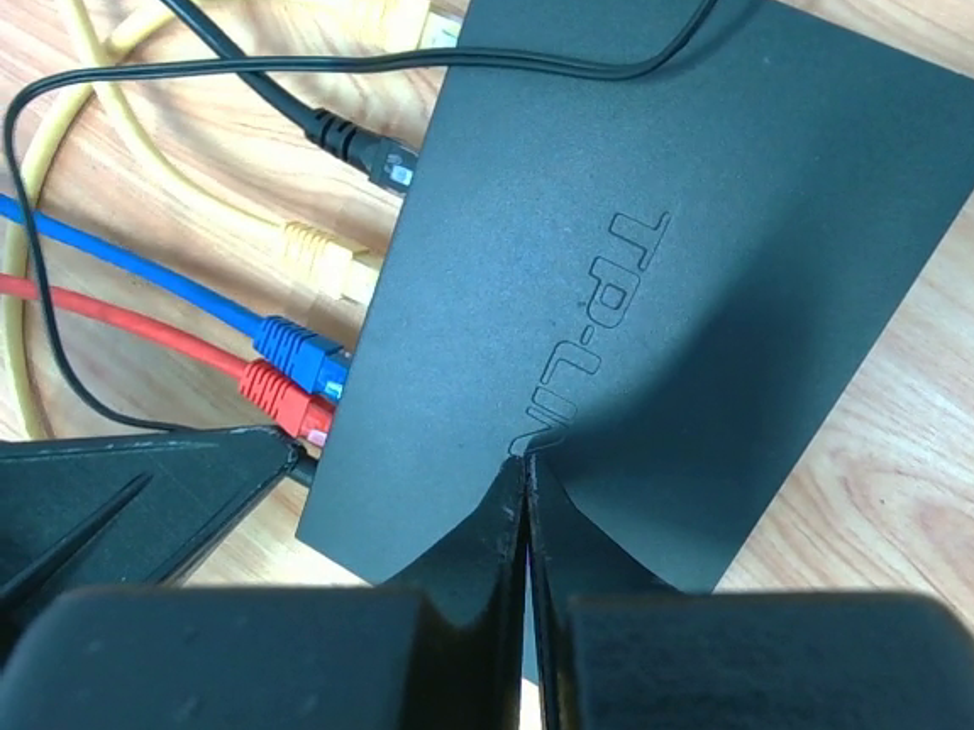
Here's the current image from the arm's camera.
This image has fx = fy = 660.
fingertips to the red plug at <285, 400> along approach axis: 1.1 inches
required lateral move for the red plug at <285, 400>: Left
